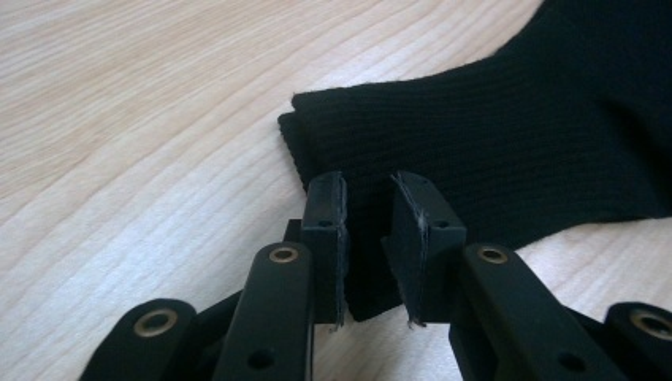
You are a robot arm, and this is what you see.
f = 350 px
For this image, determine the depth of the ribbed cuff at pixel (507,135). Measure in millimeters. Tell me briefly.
From the viewpoint of this photo, the ribbed cuff at pixel (507,135) is 122 mm away.
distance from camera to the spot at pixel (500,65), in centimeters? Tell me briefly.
The camera is separated from the spot at pixel (500,65) by 14.3 cm.
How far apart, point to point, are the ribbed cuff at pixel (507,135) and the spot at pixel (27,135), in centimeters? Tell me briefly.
The ribbed cuff at pixel (507,135) and the spot at pixel (27,135) are 17.2 cm apart.
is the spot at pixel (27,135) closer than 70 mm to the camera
No.
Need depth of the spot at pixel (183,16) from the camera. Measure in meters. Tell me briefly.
In this image, the depth of the spot at pixel (183,16) is roughly 0.149 m.
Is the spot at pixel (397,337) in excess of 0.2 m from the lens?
No.
